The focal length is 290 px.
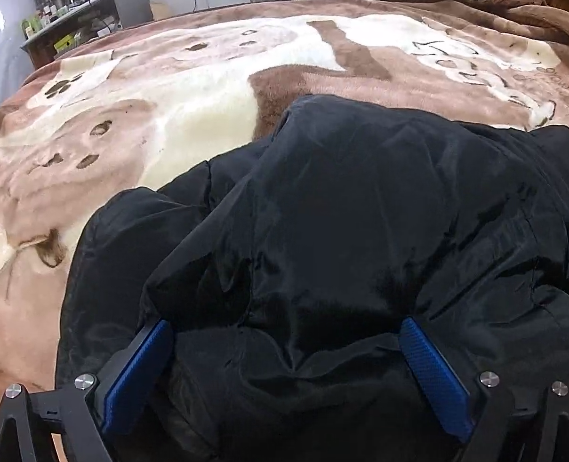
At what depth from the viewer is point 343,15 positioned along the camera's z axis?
565 millimetres

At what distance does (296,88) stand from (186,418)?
0.310 metres

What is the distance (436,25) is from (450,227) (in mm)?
732

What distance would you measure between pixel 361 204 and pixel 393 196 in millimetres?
14

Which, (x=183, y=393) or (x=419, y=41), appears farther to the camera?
(x=419, y=41)

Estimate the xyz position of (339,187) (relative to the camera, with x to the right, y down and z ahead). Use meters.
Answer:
(0.022, -0.017, 0.113)

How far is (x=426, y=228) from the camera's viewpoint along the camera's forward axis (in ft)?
0.353

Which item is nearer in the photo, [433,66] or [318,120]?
[318,120]

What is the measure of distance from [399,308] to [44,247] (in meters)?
0.278

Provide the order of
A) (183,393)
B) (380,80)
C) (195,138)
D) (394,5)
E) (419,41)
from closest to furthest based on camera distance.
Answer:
(183,393), (195,138), (380,80), (419,41), (394,5)

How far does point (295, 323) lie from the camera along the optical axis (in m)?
0.099

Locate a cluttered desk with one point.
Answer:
(78,17)

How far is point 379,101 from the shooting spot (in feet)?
0.903

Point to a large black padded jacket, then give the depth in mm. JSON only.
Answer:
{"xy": [361, 237], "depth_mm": 107}

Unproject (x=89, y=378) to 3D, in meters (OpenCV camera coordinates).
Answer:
(-0.058, 0.043, 0.063)

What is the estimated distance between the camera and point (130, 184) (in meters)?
0.229

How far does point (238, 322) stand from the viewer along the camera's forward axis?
0.109 metres

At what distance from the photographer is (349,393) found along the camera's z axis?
88mm

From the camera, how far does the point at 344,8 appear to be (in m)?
0.605
